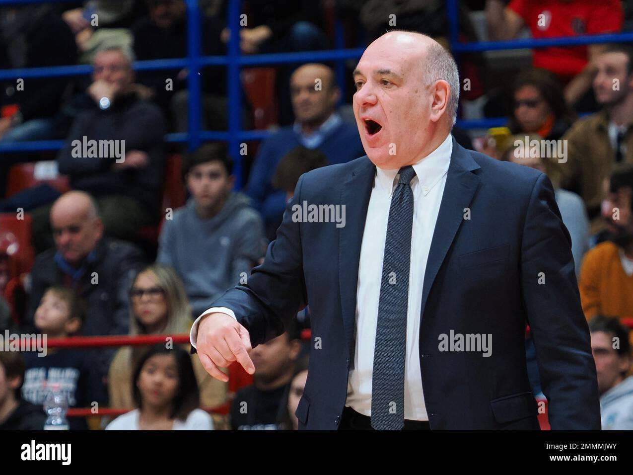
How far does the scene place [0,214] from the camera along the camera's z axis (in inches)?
398

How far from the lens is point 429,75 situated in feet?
12.6

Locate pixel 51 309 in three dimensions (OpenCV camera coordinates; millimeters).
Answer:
(-1155, 313, 8603)

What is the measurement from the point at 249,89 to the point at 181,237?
229 centimetres

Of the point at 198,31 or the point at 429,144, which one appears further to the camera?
the point at 198,31

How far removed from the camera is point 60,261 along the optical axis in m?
9.06

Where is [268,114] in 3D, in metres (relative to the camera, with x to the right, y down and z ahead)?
(-0.27, -0.69, 11.05)

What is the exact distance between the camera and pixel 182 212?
9040mm

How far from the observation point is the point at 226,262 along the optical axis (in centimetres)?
870

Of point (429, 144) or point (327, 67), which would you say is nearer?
point (429, 144)

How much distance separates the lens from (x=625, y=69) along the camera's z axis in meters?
8.65

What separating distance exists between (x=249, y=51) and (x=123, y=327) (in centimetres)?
325

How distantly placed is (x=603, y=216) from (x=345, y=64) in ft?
8.98

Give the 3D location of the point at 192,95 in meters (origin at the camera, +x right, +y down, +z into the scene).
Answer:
(-0.65, -0.75, 10.39)

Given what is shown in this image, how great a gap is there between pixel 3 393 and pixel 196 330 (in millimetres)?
3720

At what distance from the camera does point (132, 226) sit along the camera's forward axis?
31.4 feet

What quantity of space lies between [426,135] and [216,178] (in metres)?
5.13

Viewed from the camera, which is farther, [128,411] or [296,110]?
[296,110]

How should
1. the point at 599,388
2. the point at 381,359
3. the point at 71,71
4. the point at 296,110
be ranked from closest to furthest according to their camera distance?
the point at 381,359, the point at 599,388, the point at 296,110, the point at 71,71

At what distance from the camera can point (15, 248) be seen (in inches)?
392

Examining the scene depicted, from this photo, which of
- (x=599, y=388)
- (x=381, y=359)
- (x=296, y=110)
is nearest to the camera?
(x=381, y=359)

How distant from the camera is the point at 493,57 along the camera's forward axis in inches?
394

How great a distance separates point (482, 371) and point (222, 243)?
5.22 metres
